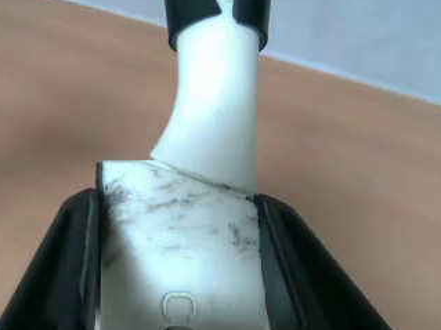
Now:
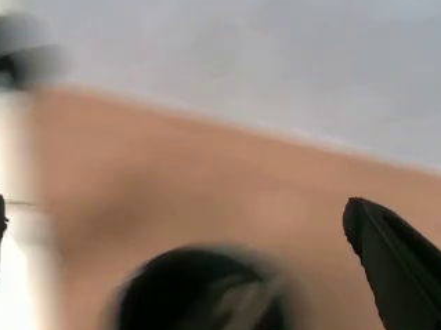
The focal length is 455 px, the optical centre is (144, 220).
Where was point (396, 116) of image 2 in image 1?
[413, 33]
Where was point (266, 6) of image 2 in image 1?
out of view
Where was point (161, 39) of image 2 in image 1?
out of view
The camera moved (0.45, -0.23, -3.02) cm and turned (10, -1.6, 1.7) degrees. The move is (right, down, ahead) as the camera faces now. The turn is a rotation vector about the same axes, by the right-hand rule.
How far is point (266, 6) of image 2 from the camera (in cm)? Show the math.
Same point in image 1: out of view, so can't triangulate
Depth ~ 67.7 cm
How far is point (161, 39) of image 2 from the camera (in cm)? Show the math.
Same point in image 1: out of view, so can't triangulate
Depth ~ 83.9 cm
